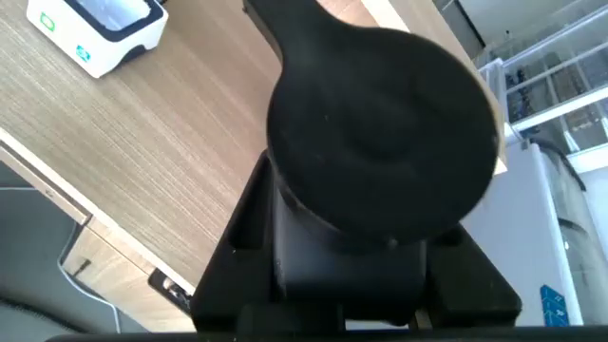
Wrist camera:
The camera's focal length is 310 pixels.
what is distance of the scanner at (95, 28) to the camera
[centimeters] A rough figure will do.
I'd say 35 cm.
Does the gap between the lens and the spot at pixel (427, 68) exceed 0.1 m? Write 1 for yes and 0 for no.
0
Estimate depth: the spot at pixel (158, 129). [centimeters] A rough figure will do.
44 cm or so.
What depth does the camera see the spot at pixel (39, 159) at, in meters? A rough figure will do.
Roughly 0.34 m from the viewpoint.
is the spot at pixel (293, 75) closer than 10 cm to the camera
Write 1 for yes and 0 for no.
1
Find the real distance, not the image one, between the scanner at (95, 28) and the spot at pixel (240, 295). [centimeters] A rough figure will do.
roughly 41 cm
